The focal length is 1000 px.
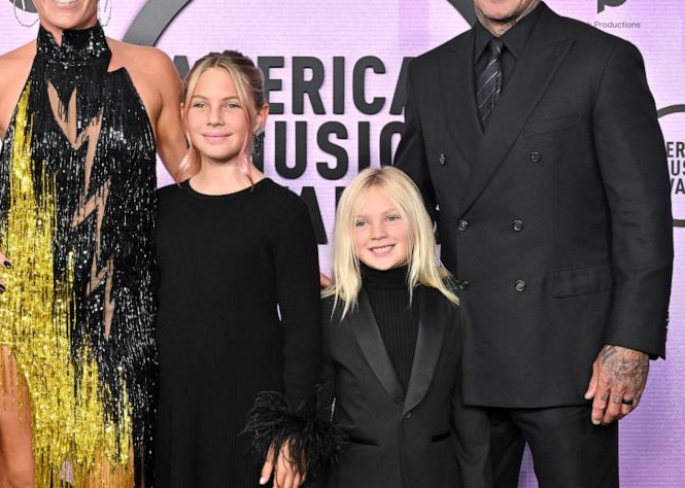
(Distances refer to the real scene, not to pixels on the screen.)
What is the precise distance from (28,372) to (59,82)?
0.58m

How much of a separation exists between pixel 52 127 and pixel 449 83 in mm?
825

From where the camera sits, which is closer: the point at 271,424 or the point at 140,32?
the point at 271,424

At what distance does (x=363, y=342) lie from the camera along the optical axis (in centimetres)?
202

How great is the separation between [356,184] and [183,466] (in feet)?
2.21

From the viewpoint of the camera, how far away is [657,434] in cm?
300

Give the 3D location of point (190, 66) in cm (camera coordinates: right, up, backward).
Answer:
(-44, 51, -283)

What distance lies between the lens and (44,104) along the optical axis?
6.49 ft

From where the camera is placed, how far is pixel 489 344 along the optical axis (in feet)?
6.69

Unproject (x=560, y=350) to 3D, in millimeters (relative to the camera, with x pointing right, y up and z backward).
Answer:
(432, -211, -2011)

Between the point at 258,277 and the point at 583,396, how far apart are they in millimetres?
687

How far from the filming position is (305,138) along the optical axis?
113 inches

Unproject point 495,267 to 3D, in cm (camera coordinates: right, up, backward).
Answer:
(31, -5, -203)

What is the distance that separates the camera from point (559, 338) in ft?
6.59

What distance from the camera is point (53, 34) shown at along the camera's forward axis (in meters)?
2.02

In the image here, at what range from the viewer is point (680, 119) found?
2943mm

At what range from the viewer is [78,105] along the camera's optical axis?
1.98m

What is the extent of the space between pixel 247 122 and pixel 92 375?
23.5 inches

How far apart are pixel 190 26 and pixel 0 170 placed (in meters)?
1.01

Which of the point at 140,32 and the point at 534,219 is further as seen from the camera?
the point at 140,32

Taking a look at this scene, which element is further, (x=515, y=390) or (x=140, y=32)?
(x=140, y=32)
